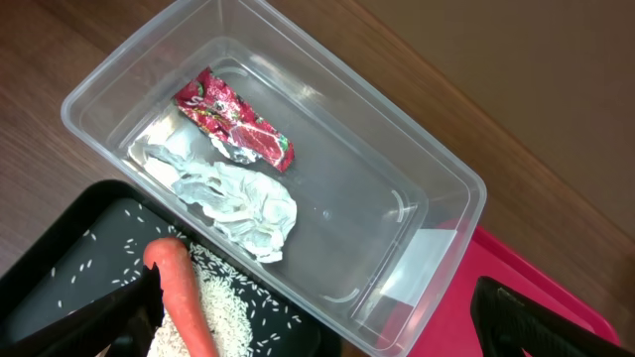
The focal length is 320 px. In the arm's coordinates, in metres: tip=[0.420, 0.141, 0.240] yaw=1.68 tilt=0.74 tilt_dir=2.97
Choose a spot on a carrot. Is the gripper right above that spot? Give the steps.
Carrot: pixel (166, 251)
Going straight down, the gripper lands at: (265, 272)
Gap right in the image ≈ -0.083 m
Gap up in the image ≈ 0.016 m
Image right, in the arm's axes = (cos(yaw), sin(yaw)) = (cos(1.68), sin(1.68)) = (-0.109, 0.994)
Image up, in the arm's axes = (-sin(yaw), cos(yaw)) = (-0.994, -0.109)
Move = gap right × image right + gap up × image up = -0.083 × (-0.109, 0.994) + 0.016 × (-0.994, -0.109) = (-0.007, -0.084) m
New position = tip + move = (0.420, 0.141) + (-0.007, -0.084) = (0.413, 0.057) m
Length of the move = √((-0.007)² + (-0.084)²) = 0.084 m
Lined up (within 0.02 m)? 0.084 ≥ 0.02, so no
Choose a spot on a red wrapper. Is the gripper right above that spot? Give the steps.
Red wrapper: pixel (210, 103)
Going straight down, the gripper lands at: (265, 272)
Gap right in the image ≈ -0.059 m
Gap up in the image ≈ 0.171 m
Image right, in the arm's axes = (cos(yaw), sin(yaw)) = (cos(1.68), sin(1.68)) = (-0.109, 0.994)
Image up, in the arm's axes = (-sin(yaw), cos(yaw)) = (-0.994, -0.109)
Move = gap right × image right + gap up × image up = -0.059 × (-0.109, 0.994) + 0.171 × (-0.994, -0.109) = (-0.164, -0.077) m
New position = tip + move = (0.420, 0.141) + (-0.164, -0.077) = (0.256, 0.064) m
Length of the move = √((-0.164)² + (-0.077)²) = 0.181 m
Lined up (within 0.02 m)? 0.181 ≥ 0.02, so no
